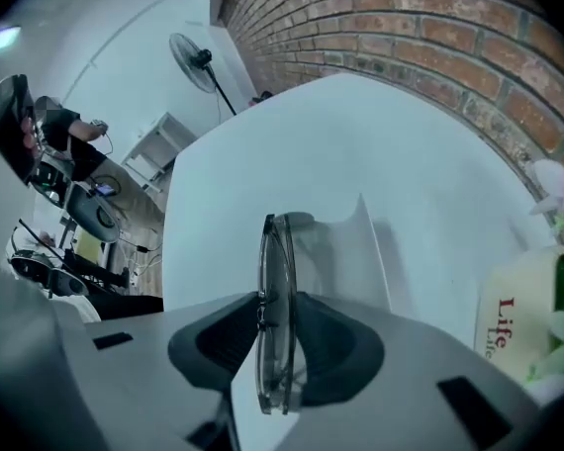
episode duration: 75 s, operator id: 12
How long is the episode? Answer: The episode is 75 s long.
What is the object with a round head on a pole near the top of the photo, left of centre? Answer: It is a fan.
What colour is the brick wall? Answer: The brick wall is reddish-brown.
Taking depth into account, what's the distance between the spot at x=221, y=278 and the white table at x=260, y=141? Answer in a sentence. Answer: The white table at x=260, y=141 lies at a distance from the spot at x=221, y=278 of about 268 millimetres.
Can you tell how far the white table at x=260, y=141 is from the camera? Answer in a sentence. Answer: From the lens, the white table at x=260, y=141 is about 281 millimetres away.
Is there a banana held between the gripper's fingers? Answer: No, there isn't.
